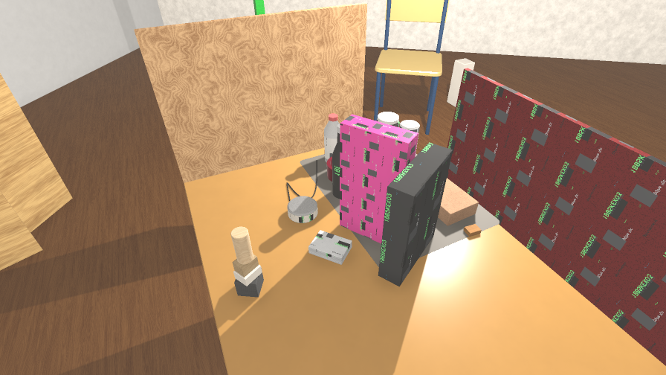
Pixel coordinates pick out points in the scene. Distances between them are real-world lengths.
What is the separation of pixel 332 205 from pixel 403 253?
34.4cm

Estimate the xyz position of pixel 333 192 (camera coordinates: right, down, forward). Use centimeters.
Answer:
(0.1, 1.5, 111.3)

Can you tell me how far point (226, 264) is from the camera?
35.92 inches

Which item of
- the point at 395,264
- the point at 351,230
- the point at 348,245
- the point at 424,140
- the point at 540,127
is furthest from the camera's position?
the point at 424,140

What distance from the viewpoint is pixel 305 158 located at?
128.4cm

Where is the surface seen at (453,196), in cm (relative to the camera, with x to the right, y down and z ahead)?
(34.2, 2.4, 104.3)

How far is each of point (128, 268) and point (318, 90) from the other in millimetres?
1204

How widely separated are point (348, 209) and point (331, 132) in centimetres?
32.2

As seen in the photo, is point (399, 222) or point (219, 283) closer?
point (399, 222)

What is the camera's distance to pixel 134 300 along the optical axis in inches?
62.26

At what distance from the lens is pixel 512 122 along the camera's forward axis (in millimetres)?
1279

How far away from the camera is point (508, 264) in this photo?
90.4 cm

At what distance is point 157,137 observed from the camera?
2672mm

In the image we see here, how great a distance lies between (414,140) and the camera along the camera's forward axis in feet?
2.549

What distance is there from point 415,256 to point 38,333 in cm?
154.5

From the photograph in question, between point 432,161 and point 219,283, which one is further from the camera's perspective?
point 219,283

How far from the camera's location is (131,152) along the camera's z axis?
8.231ft

